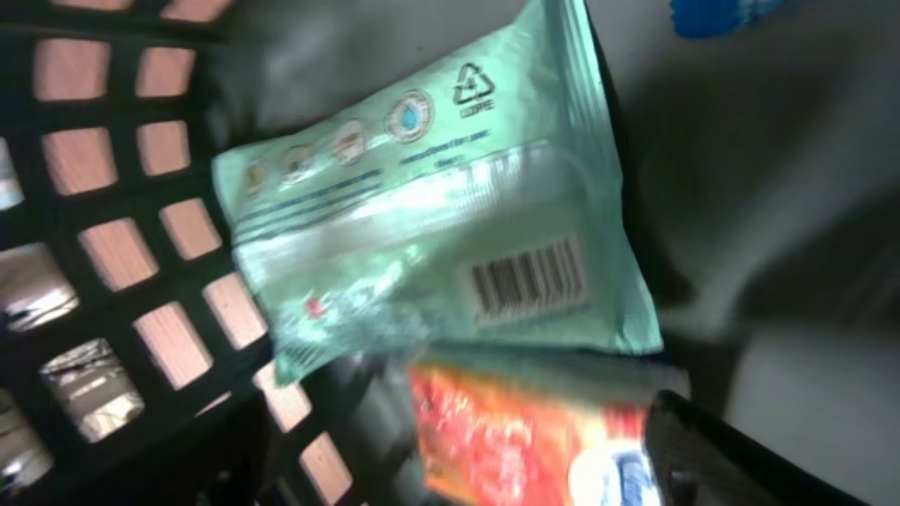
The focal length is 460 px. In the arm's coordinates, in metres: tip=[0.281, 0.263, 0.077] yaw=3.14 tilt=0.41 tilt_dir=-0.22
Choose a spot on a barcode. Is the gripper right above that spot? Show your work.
Barcode: pixel (526, 283)
Where the gripper would land: (494, 345)
Error right in the picture ≈ 0.007 m
Error up in the picture ≈ 0.018 m
Picture right, in the arm's axes = (cos(yaw), sin(yaw)) = (cos(3.14), sin(3.14)) = (-1.000, 0.002)
Picture up, in the arm's axes = (-sin(yaw), cos(yaw)) = (-0.002, -1.000)
Move = error right × picture right + error up × picture up = 0.007 × (-1.000, 0.002) + 0.018 × (-0.002, -1.000) = (-0.007, -0.018) m
Target = tip + move = (0.281, 0.263) + (-0.007, -0.018) = (0.274, 0.245) m
Length of the move = √((-0.007)² + (-0.018)²) = 0.019 m
Lined up (within 0.02 m)? 0.019 < 0.02, so yes
